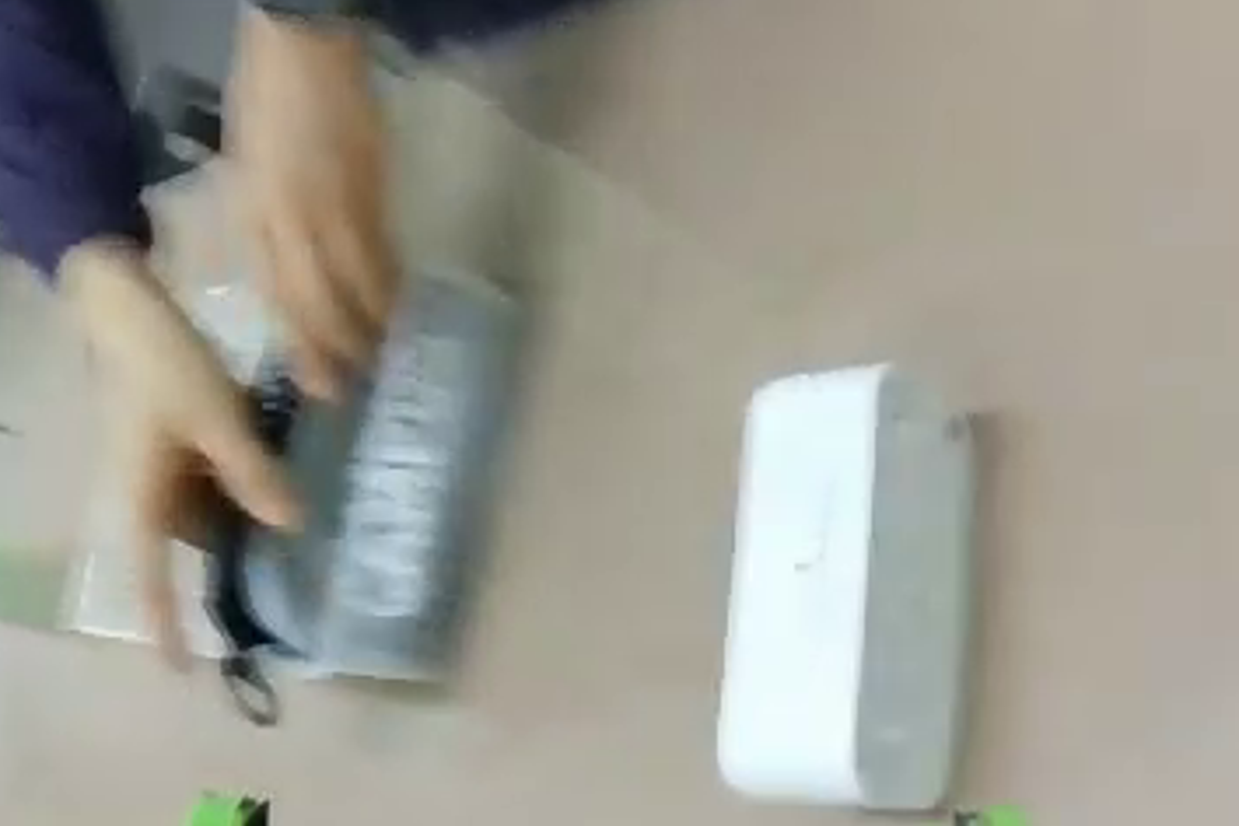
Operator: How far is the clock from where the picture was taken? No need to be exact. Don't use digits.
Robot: Thirty-seven centimetres.
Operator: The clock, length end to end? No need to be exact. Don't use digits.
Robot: Fourteen centimetres.
